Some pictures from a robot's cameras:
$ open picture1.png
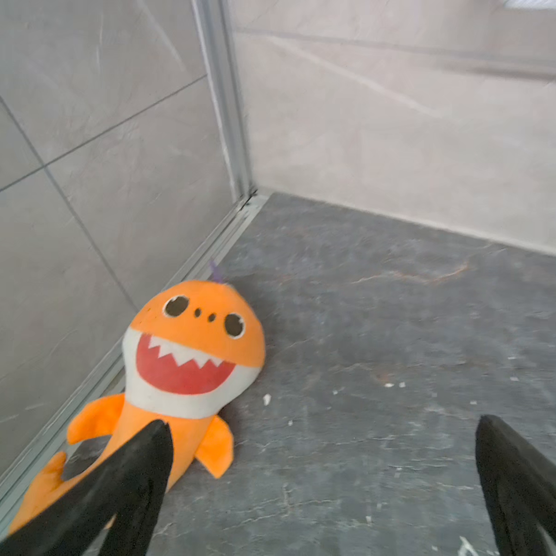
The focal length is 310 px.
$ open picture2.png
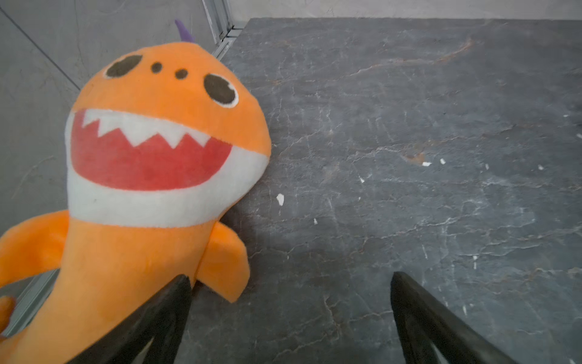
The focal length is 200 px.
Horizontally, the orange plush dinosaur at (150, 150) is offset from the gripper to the left.
